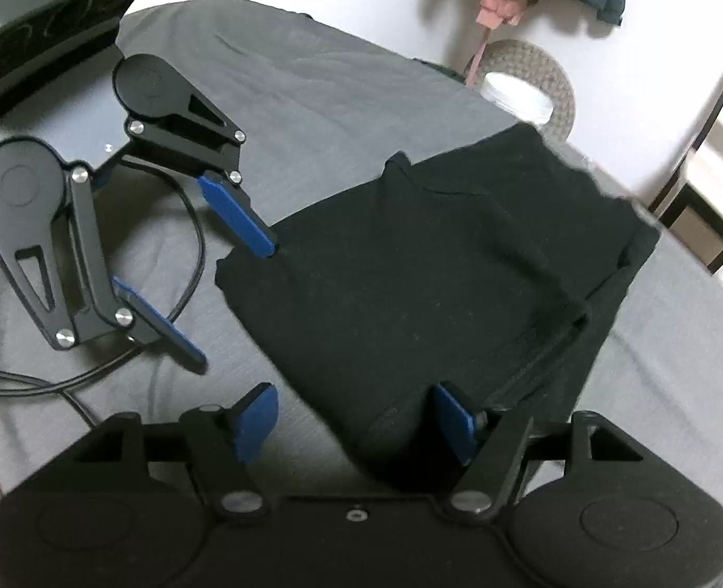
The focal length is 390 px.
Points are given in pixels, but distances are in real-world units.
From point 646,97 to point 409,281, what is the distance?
1.380 meters

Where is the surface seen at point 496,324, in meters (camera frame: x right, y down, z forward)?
(0.078, 0.017, 0.215)

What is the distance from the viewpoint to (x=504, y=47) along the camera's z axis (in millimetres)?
1199

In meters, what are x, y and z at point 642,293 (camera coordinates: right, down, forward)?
(0.242, -0.001, 0.271)

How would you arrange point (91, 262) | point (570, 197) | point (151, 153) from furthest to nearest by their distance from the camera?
point (570, 197) → point (151, 153) → point (91, 262)

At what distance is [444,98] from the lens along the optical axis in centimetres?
39.8

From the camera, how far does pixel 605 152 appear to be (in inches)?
46.92

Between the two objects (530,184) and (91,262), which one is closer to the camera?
(91,262)

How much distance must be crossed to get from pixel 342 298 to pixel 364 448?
0.262ft

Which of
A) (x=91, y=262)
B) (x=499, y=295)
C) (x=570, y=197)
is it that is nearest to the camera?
(x=91, y=262)

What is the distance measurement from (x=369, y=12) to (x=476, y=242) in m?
1.065

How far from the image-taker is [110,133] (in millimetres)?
135

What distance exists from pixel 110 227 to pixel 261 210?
0.354 feet

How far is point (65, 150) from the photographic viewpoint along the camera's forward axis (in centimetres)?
11.8

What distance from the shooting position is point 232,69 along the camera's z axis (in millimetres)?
371

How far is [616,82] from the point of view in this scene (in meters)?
0.999

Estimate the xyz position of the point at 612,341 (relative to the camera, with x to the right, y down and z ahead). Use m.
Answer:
(0.181, 0.034, 0.236)

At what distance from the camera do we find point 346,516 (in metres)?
0.054

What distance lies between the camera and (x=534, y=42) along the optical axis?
112.5cm

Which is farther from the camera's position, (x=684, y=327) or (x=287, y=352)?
(x=684, y=327)

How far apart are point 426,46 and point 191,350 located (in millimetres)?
1452

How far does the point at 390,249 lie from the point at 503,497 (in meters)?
0.191
